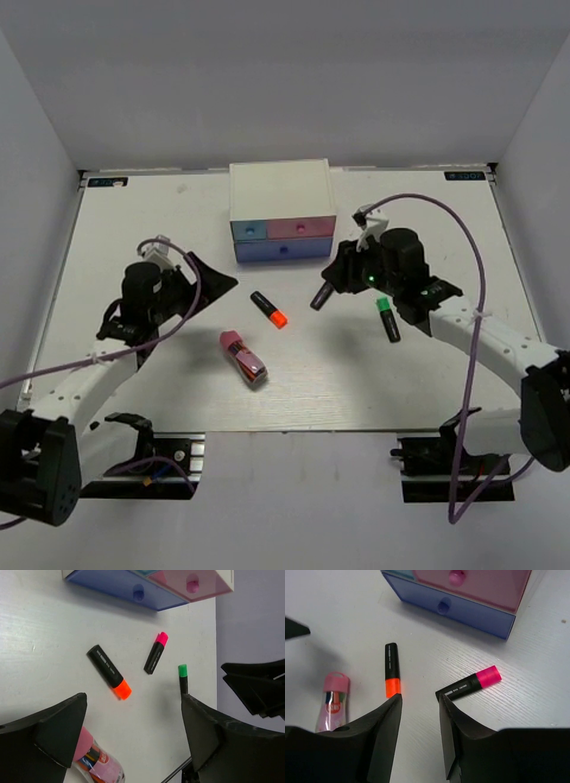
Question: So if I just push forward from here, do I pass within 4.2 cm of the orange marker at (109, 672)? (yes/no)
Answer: no

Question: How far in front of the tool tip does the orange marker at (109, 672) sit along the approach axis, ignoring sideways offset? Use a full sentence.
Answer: Looking down the gripper's axis, the fingertips are behind the orange marker at (109, 672) by 10.5 cm.

